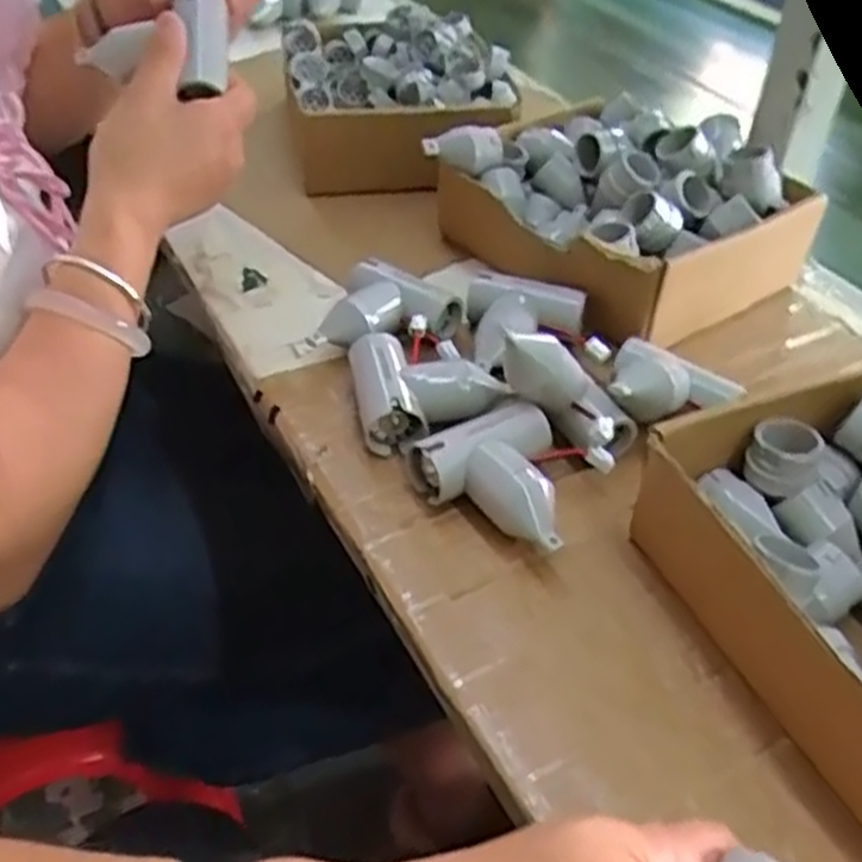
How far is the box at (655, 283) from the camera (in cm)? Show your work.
Endpoints: (439, 228), (812, 246)
True size ≈ 26.4 cm
Apparent size = sqrt((812 - 439)^2 + (246 - 228)^2) = 373 px
Focal length ≈ 920 px
Depth = focal length * true size / apparent size = 920 * 26.4 / 373 = 65.1 cm
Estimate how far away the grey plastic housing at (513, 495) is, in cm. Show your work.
Endpoints: (471, 453), (562, 544)
True size ≈ 6.5 cm
Apparent size = sqrt((562 - 471)^2 + (544 - 453)^2) = 129 px
Depth = focal length * true size / apparent size = 920 * 6.5 / 129 = 46.4 cm
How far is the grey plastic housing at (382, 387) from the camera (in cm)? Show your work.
Endpoints: (363, 335), (399, 443)
True size ≈ 6.5 cm
Apparent size = sqrt((399 - 363)^2 + (443 - 335)^2) = 114 px
Depth = focal length * true size / apparent size = 920 * 6.5 / 114 = 52.5 cm
